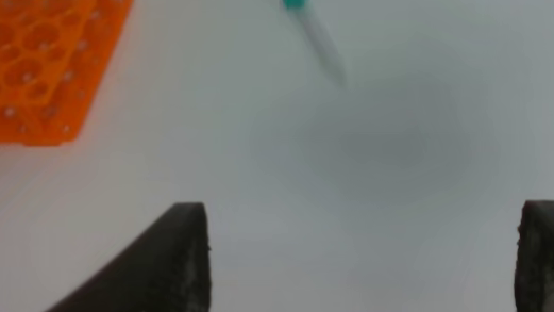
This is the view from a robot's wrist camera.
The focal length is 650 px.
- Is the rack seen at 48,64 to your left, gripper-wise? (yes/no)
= Yes
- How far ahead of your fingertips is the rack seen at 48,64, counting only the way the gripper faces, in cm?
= 34.7
